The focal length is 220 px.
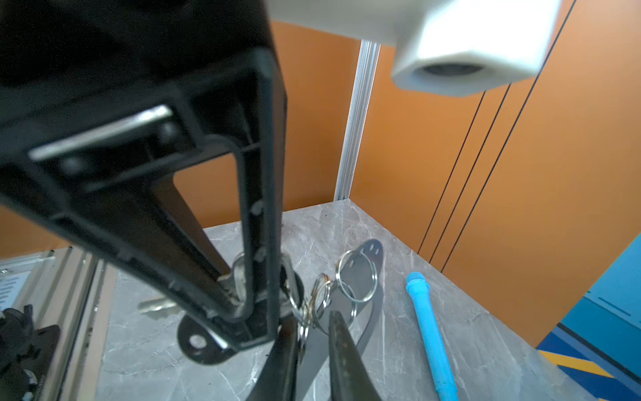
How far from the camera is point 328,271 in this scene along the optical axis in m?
0.549

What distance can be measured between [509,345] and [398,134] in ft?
1.685

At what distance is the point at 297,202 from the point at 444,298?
0.500m

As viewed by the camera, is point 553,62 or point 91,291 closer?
point 553,62

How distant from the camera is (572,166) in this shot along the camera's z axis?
37.7 centimetres

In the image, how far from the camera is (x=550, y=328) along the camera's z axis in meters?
0.426

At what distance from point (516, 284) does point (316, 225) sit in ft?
1.590

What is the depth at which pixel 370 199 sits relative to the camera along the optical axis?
0.786 meters

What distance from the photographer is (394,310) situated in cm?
48.1

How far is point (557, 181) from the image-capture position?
0.395m

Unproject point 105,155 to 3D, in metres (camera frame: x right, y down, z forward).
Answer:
(-0.048, -0.008, 0.051)

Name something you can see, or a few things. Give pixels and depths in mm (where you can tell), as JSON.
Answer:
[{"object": "dark fob", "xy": [198, 342], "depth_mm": 82}, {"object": "silvery key", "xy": [156, 305]}, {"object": "long blue tube", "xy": [430, 333], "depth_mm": 413}]

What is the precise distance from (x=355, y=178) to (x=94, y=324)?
0.751m

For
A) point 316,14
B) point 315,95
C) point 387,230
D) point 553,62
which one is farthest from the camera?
point 387,230

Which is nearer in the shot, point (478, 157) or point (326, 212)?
point (478, 157)

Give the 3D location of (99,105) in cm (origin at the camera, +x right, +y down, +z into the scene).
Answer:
(-4.0, -1.6, 4.2)

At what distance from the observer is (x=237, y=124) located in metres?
0.050

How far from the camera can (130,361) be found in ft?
1.132
